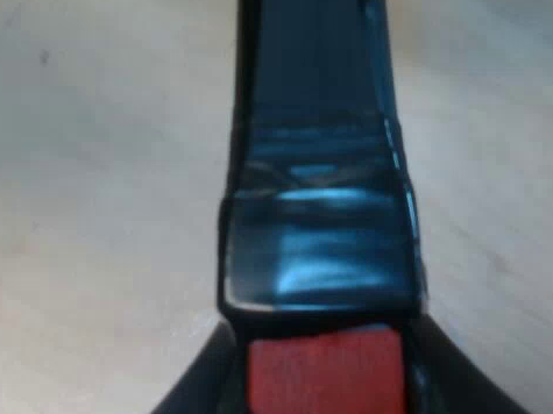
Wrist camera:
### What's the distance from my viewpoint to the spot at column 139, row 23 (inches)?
The spot at column 139, row 23 sits about 11.6 in away.

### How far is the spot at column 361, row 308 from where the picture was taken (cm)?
Depth: 9.0 cm.

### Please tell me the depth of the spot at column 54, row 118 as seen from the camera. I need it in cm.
That's 28.1 cm.

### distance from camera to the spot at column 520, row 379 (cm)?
Looks like 24.3 cm.

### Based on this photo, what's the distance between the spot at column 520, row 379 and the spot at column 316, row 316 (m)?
~0.178 m

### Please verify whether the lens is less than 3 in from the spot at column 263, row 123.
no

